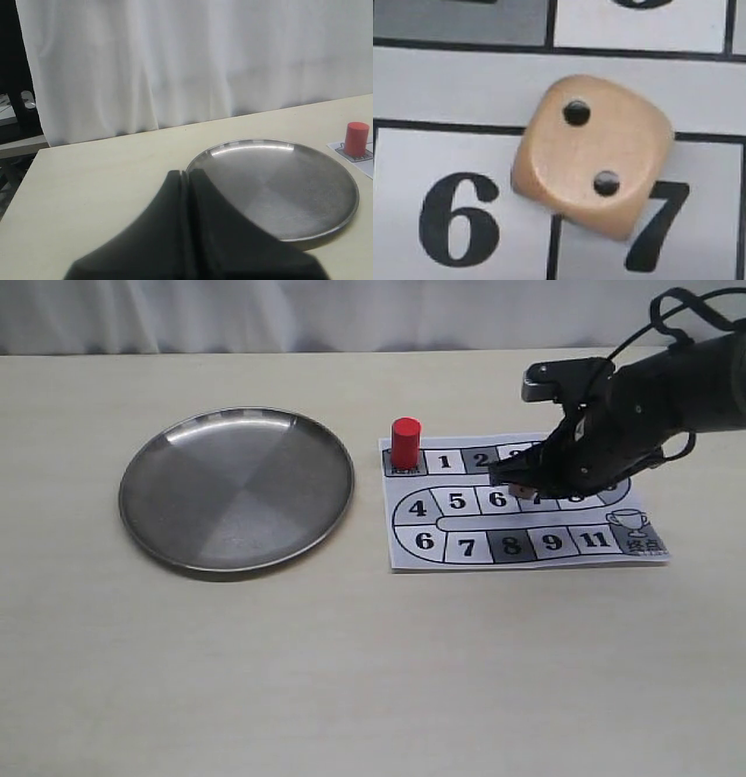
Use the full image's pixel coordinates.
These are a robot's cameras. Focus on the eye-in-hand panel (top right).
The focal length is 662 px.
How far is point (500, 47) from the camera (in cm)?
16.8
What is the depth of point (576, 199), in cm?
13.4
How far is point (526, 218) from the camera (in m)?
0.162
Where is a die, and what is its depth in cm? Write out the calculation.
Pixel: (590, 167)
Endpoints: (564, 217), (621, 86)
Size in pixels = sqrt((621 - 564)**2 + (217 - 86)**2) = 143 px
Actual size ~ 3.0 cm
Depth = focal length * actual size / size in pixels = 662 * 3.0 / 143 = 13.9 cm
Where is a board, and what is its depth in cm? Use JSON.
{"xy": [507, 59], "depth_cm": 16.7}
